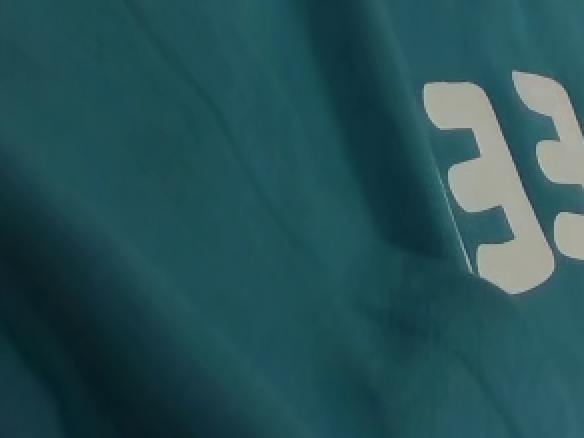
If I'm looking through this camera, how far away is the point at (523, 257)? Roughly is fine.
11 inches, roughly.

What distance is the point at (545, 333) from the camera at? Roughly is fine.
11 inches, roughly.

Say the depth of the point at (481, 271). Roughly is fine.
11 inches or so.

